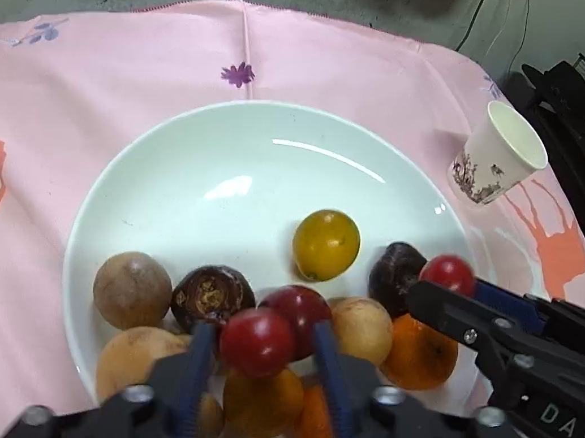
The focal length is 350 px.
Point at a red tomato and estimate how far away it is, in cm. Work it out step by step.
Pixel: (256, 339)
Opposite edges: (227, 322), (288, 362)
Apparent size = sqrt((288 - 227)^2 + (362 - 322)^2) = 73 px
Actual size ≈ 2.5 cm
Depth = focal length * actual size / apparent size = 350 * 2.5 / 73 = 12.0 cm
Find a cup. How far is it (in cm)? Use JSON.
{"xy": [504, 151], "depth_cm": 21.4}
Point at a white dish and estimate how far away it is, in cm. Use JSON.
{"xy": [219, 183], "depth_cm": 22.5}
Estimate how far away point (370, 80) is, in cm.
32.0
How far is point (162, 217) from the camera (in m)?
0.205
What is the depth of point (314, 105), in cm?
28.0
